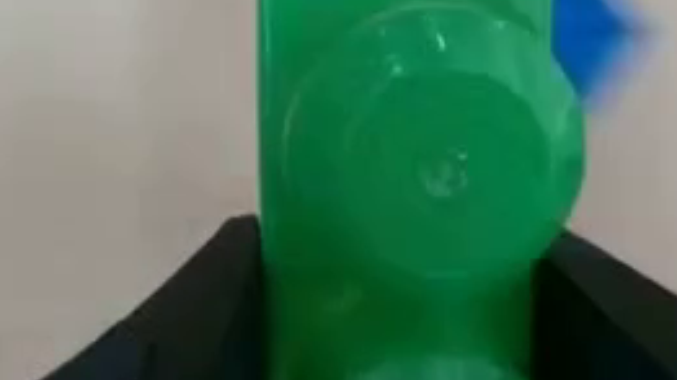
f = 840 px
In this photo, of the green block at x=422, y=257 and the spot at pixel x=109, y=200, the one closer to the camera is the green block at x=422, y=257.
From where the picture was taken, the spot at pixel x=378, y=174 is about 7.5 cm away.
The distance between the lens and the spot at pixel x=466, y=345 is 8.4 cm.
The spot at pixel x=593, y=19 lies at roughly 22.8 cm from the camera.
